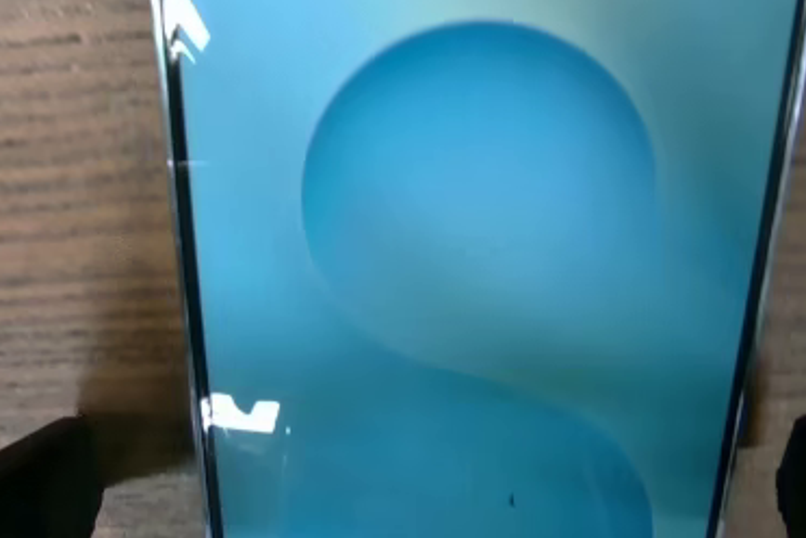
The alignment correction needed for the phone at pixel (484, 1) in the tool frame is 0.5 centimetres to the right and 5.8 centimetres up.
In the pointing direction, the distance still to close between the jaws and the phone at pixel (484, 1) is 0.9 centimetres.
